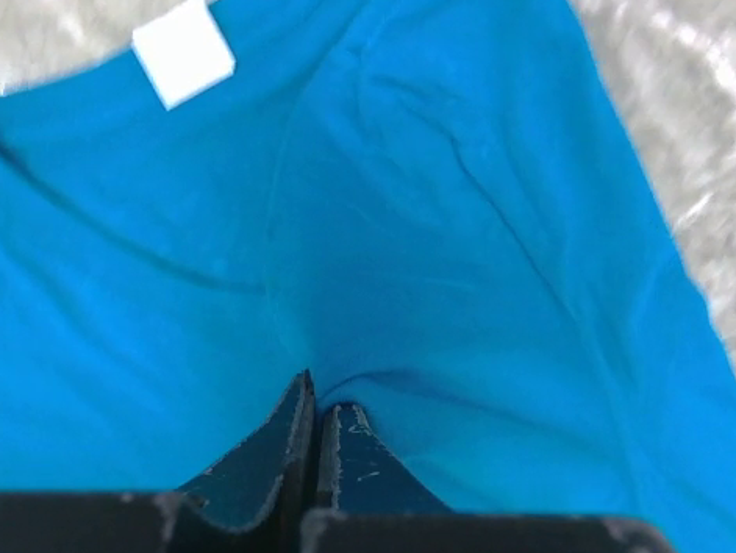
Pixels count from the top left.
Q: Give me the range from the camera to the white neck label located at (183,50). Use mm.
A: 211 mm
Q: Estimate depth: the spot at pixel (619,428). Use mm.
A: 273 mm
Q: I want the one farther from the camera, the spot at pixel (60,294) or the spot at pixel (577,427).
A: the spot at pixel (577,427)
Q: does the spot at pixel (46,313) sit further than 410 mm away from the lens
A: no
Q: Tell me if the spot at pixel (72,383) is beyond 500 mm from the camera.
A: no
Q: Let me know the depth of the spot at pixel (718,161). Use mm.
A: 251 mm
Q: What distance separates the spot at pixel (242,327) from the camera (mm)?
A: 241 mm
